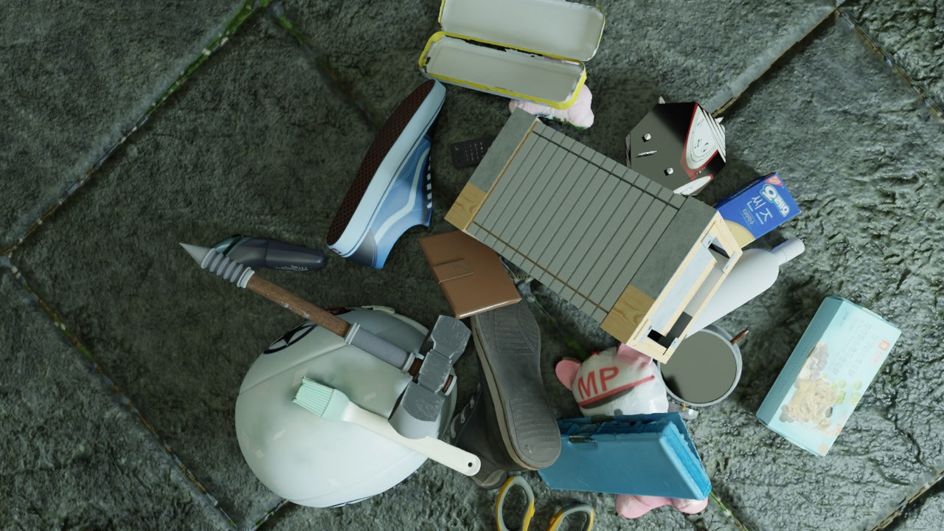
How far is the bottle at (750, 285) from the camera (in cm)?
77.9
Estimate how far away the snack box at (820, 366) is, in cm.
79.3
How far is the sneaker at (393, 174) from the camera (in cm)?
83.6
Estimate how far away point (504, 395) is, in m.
0.762
